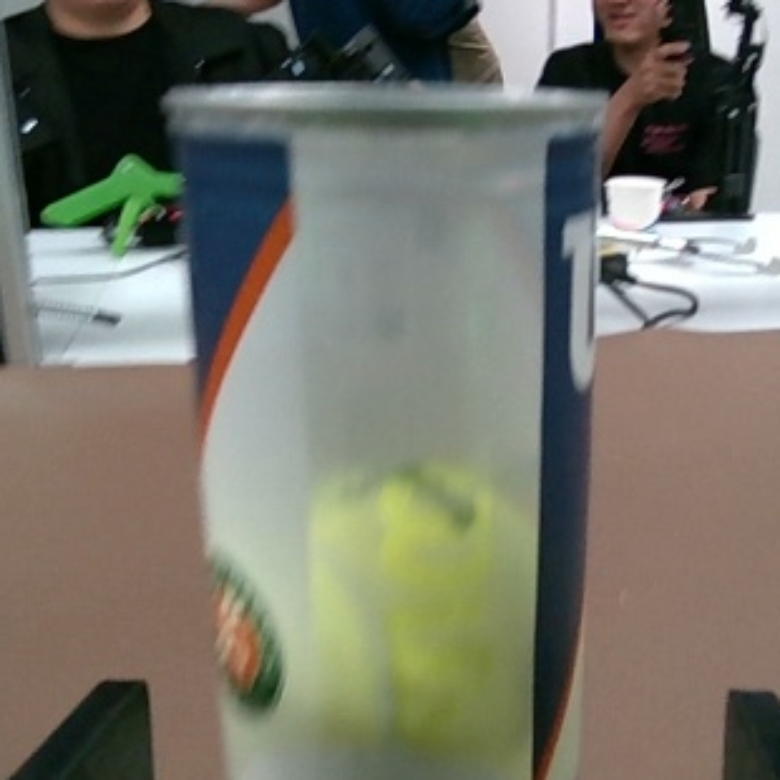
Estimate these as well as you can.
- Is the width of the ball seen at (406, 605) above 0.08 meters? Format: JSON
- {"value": false}
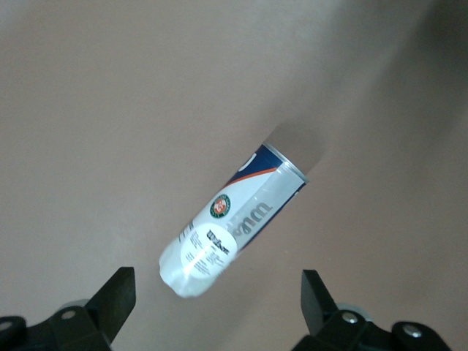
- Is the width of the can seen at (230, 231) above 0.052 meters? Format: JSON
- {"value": true}
